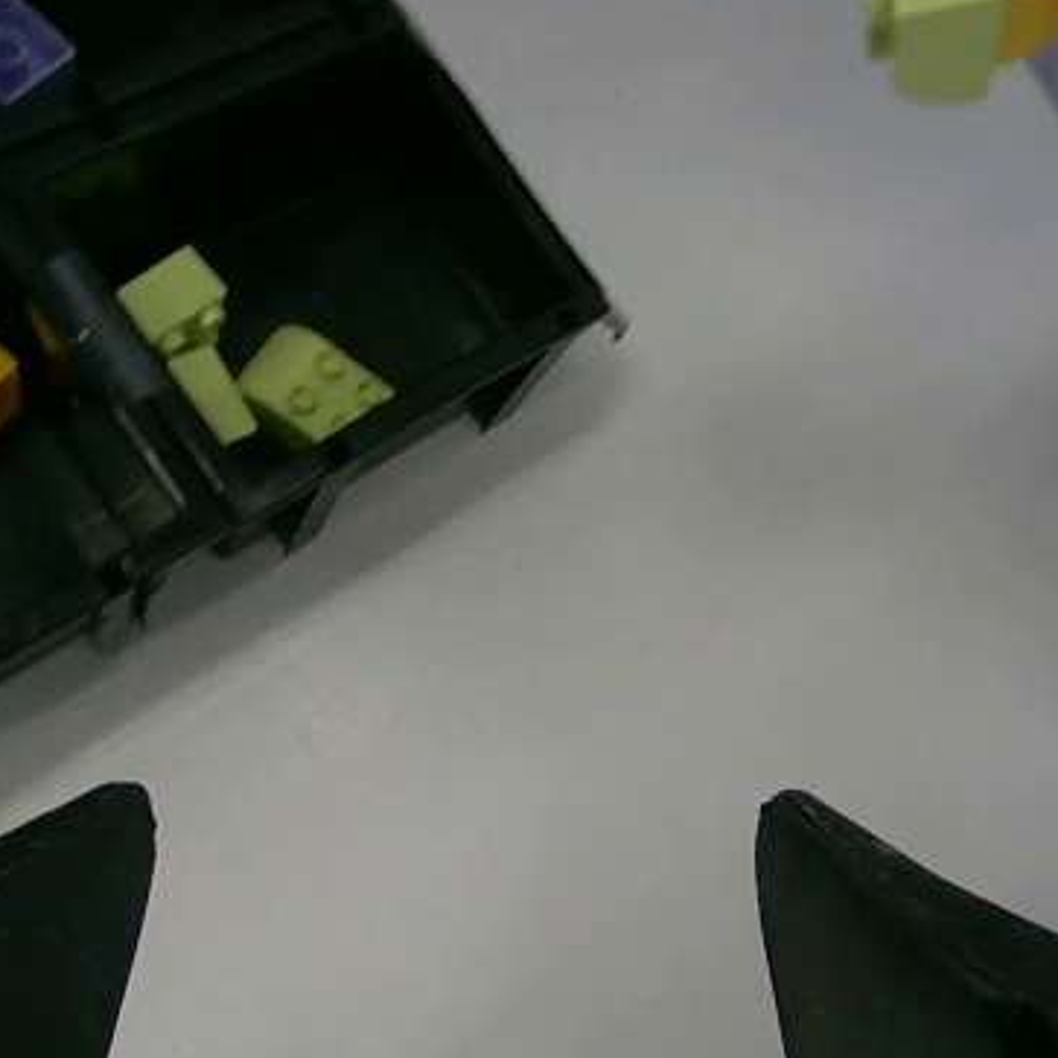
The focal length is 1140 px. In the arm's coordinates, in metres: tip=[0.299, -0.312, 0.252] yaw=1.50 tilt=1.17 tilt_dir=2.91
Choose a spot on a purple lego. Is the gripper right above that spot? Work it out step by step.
Purple lego: pixel (4, 39)
Spot straight below the gripper: (213, 911)
Gap right in the image: about -0.089 m
Gap up in the image: about 0.271 m
Image right, in the arm's axes = (cos(yaw), sin(yaw)) = (cos(1.50), sin(1.50)) = (0.071, 0.997)
Image up, in the arm's axes = (-sin(yaw), cos(yaw)) = (-0.997, 0.071)
Move = gap right * image right + gap up * image up = -0.089 * (0.071, 0.997) + 0.271 * (-0.997, 0.071) = (-0.277, -0.069) m
New position = tip + move = (0.299, -0.312) + (-0.277, -0.069) = (0.022, -0.381) m
Length of the move = sqrt((-0.277)^2 + (-0.069)^2) = 0.285 m
Lined up (within 0.02 m)? 0.285 >= 0.02, so no
